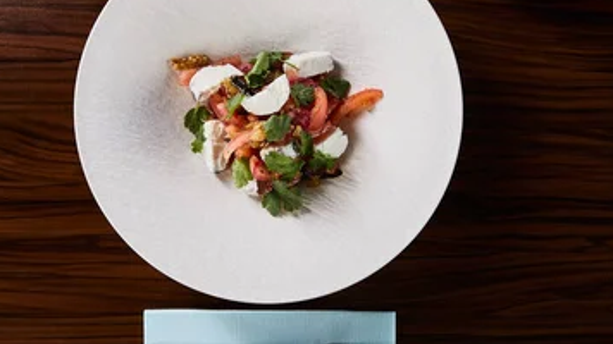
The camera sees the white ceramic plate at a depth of 86.9 cm.
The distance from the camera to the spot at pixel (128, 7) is 82.3 cm.
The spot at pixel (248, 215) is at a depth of 85.8 cm.
